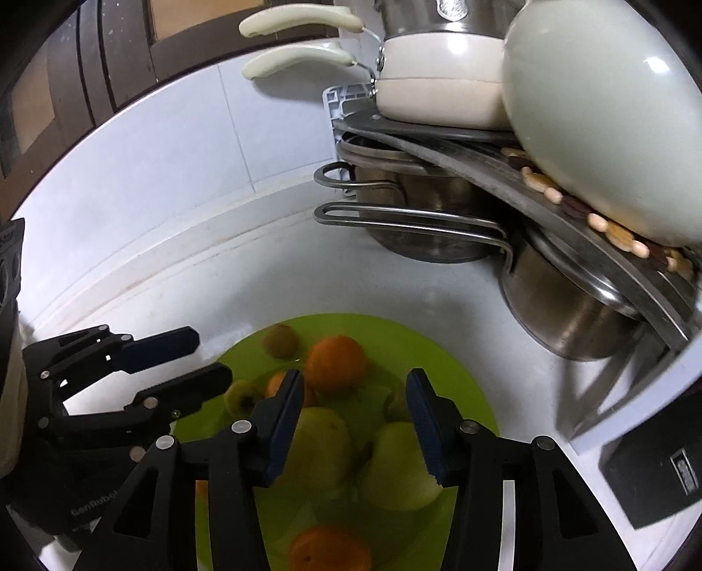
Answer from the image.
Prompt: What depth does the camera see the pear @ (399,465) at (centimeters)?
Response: Roughly 10 cm

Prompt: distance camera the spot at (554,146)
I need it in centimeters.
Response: Roughly 8 cm

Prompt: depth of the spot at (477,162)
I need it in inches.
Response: Roughly 5 in

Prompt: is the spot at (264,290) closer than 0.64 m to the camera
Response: Yep

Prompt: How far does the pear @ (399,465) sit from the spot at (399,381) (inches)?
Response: Roughly 3 in

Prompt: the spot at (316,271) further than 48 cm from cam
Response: Nope

